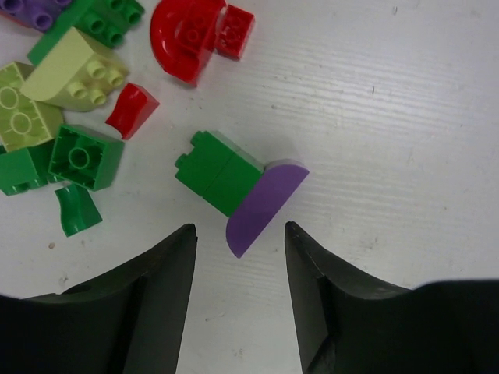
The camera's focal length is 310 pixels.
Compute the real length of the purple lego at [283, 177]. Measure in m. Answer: 0.059 meters
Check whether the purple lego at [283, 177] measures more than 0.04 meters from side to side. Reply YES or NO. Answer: NO
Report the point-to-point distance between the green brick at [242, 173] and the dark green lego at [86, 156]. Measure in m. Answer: 0.102 meters
